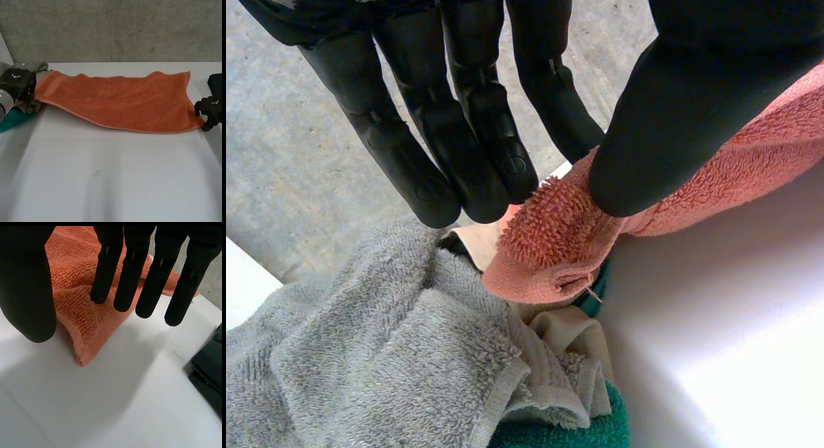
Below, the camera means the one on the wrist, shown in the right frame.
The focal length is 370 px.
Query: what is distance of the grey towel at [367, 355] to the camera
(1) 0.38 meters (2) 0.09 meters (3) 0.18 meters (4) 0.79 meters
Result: (3) 0.18 meters
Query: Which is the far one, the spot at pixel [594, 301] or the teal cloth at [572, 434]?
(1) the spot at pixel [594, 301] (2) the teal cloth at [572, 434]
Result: (1) the spot at pixel [594, 301]
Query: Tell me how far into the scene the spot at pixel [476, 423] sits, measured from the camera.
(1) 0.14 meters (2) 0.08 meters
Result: (1) 0.14 meters
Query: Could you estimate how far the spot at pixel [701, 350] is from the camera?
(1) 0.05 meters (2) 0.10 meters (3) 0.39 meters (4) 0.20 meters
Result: (4) 0.20 meters
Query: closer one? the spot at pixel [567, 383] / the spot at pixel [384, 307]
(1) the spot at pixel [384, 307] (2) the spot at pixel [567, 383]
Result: (2) the spot at pixel [567, 383]
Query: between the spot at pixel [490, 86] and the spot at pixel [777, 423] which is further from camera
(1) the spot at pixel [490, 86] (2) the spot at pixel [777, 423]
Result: (2) the spot at pixel [777, 423]
